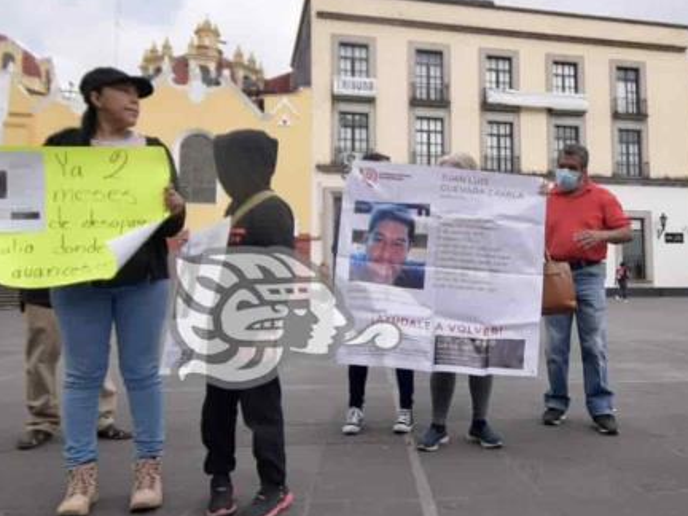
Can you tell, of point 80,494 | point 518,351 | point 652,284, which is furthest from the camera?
point 652,284

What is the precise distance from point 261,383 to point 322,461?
83 cm

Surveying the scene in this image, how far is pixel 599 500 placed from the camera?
2383mm

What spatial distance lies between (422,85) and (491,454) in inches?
948

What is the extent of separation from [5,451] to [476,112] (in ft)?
80.2

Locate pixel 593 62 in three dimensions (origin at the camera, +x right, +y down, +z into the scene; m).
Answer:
(11.18, -8.76, 26.38)

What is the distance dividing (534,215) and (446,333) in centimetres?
82

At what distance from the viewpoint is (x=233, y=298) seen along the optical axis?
101 inches

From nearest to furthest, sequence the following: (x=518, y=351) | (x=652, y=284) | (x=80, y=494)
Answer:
(x=80, y=494)
(x=518, y=351)
(x=652, y=284)

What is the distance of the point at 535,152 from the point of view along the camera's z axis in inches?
1012

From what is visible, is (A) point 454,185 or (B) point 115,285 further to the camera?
(A) point 454,185

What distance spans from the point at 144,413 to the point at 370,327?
1.20 metres

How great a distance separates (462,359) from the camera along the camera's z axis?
3.21 meters

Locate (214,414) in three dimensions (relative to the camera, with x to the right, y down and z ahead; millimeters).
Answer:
(-505, 618, 2504)

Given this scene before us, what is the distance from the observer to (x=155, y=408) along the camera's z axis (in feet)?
8.61

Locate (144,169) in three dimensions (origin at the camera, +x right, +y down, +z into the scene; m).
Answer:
(-0.79, -0.36, 2.54)

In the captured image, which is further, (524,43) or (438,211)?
(524,43)

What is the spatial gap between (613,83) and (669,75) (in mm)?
2717

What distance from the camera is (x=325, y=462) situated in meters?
3.10

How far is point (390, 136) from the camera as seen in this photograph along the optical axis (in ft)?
81.9

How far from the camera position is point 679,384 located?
4.97 meters

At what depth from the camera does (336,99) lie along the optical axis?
24870 mm
